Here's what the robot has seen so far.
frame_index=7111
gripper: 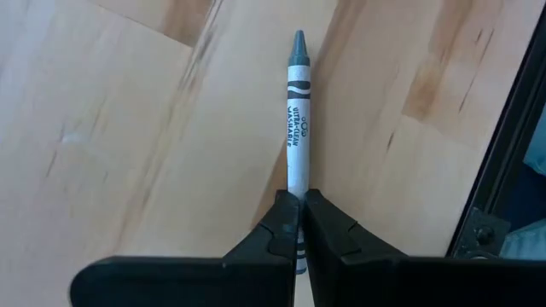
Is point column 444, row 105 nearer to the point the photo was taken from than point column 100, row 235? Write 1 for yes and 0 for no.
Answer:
0
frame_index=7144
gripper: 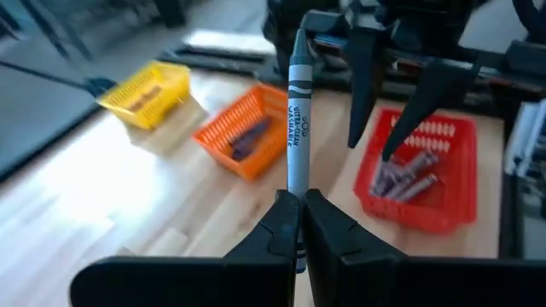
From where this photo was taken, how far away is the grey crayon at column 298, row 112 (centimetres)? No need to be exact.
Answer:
10
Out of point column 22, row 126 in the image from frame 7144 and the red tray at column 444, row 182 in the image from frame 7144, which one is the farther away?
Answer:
point column 22, row 126 in the image from frame 7144
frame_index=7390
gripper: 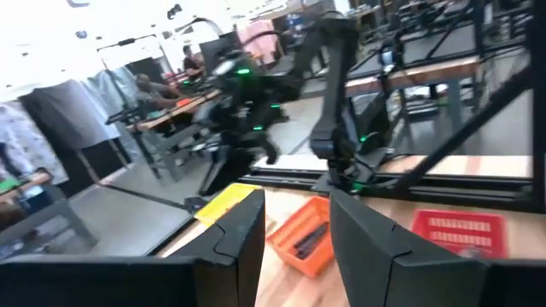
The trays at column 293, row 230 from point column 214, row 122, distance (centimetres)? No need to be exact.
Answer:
27
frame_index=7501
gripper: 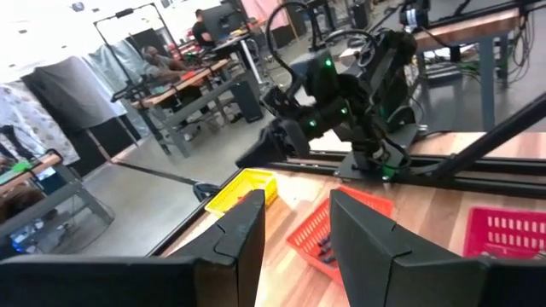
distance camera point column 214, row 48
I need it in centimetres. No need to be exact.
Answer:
403
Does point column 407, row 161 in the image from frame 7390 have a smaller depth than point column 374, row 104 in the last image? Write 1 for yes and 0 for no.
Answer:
0
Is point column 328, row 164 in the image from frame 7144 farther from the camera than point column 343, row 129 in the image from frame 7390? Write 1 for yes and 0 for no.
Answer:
0
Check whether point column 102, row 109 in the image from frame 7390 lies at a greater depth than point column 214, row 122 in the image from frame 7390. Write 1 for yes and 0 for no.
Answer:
1
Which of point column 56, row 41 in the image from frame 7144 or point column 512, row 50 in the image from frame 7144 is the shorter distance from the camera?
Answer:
point column 512, row 50 in the image from frame 7144
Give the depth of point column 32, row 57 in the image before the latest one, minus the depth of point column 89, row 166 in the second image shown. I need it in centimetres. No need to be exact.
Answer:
321
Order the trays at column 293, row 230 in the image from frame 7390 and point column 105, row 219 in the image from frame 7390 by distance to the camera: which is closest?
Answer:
trays at column 293, row 230 in the image from frame 7390
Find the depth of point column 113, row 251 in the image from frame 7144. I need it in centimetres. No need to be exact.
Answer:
36
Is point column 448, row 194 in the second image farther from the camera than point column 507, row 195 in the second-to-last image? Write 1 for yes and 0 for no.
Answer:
0
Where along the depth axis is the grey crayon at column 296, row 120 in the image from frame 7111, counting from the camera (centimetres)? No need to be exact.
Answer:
10
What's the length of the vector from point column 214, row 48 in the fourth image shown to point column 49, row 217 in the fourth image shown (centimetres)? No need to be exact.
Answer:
292
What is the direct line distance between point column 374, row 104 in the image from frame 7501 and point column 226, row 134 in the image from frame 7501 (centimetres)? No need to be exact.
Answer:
337
